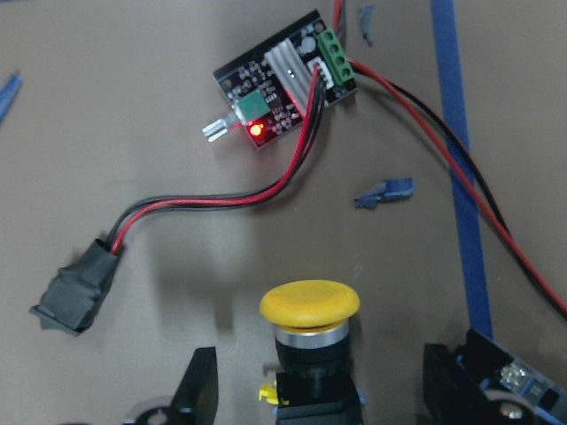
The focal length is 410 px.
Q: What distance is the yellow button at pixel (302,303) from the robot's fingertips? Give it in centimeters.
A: That's about 2.7 centimeters.
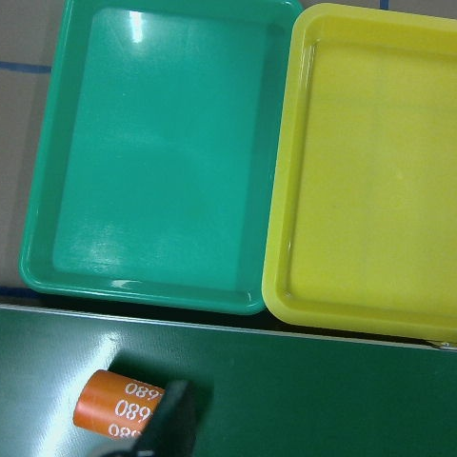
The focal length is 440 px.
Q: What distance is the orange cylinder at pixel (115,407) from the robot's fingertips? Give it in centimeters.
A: That's about 26.3 centimeters.
